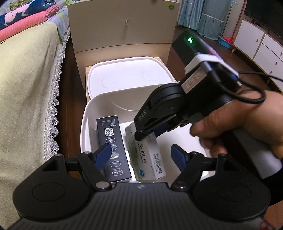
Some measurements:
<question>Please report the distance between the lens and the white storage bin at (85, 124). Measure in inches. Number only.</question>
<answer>8.4</answer>
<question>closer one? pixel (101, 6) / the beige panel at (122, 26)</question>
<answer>pixel (101, 6)</answer>
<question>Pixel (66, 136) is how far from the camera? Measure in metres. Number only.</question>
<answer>0.519</answer>
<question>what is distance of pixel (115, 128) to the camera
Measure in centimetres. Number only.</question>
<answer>24.5</answer>
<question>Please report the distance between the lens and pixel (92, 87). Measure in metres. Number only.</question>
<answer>0.403</answer>
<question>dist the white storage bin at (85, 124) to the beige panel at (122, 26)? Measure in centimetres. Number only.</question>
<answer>37.1</answer>
